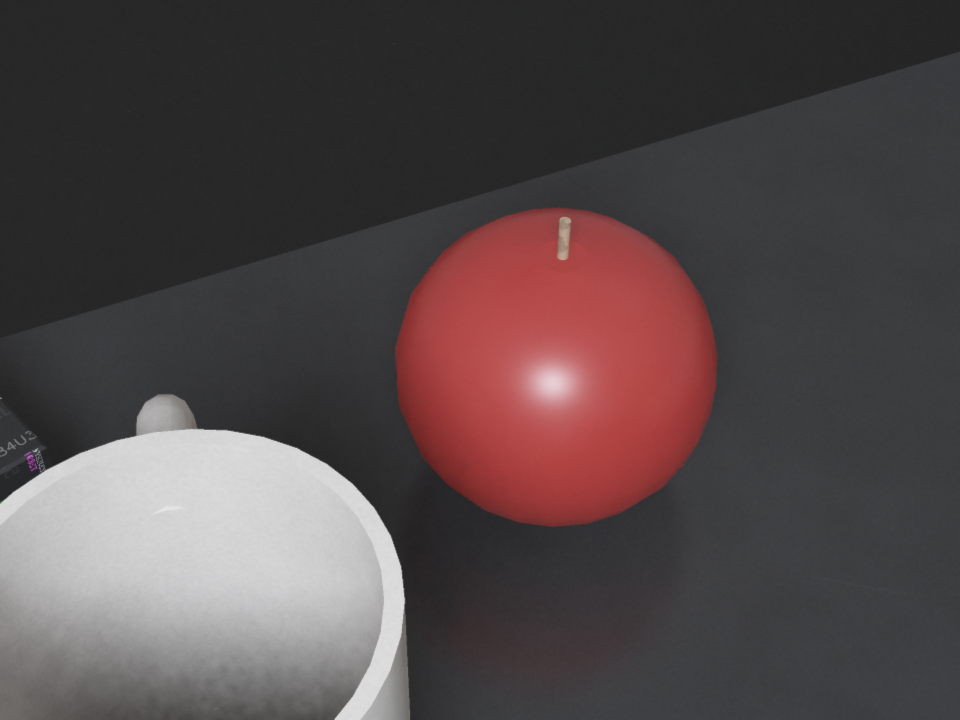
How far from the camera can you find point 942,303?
0.409m

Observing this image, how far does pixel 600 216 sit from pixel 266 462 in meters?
0.129

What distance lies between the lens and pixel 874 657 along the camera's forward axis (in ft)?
1.075

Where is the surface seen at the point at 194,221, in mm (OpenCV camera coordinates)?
(-304, -147, 1536)

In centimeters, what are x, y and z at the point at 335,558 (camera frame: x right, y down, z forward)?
(-2.4, 3.3, 24.2)

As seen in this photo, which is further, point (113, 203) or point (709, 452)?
point (113, 203)

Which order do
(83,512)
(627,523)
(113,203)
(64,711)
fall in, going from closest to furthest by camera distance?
1. (83,512)
2. (64,711)
3. (627,523)
4. (113,203)

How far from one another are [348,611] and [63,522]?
0.051m

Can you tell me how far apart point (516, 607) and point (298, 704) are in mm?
66

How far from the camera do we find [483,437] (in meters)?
0.312

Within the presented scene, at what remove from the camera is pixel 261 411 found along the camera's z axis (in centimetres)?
37.8

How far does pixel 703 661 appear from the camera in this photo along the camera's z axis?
1.071 feet

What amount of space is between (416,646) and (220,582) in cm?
7.8

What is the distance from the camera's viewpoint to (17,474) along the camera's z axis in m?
0.331

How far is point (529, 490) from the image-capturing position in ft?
1.041

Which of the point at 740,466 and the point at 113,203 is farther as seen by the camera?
the point at 113,203

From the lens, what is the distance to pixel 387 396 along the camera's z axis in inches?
15.04
